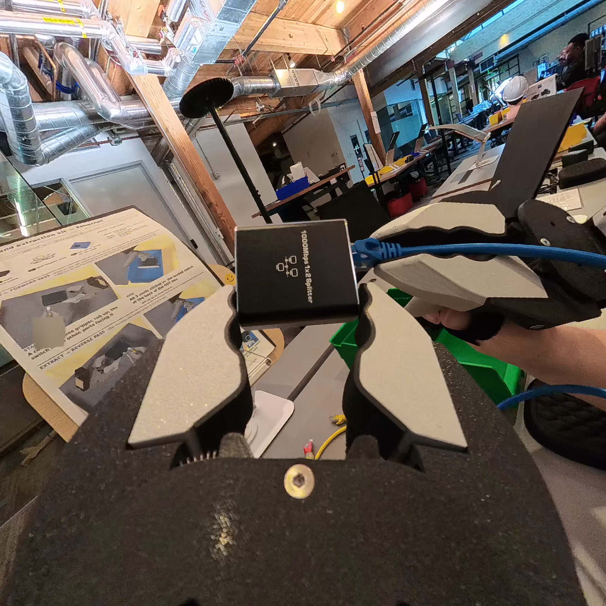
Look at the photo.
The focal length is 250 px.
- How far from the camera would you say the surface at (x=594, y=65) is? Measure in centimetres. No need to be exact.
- Looks like 272 cm.
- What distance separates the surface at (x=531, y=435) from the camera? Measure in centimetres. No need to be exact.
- 33 cm.
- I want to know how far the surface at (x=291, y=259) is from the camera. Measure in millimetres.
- The camera is 122 mm from the surface at (x=291, y=259).
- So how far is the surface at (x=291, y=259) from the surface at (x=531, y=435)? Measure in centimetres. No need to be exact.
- I'd say 41 cm.
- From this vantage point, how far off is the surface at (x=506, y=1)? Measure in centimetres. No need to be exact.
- That's 417 cm.
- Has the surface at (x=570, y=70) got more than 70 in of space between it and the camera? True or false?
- True
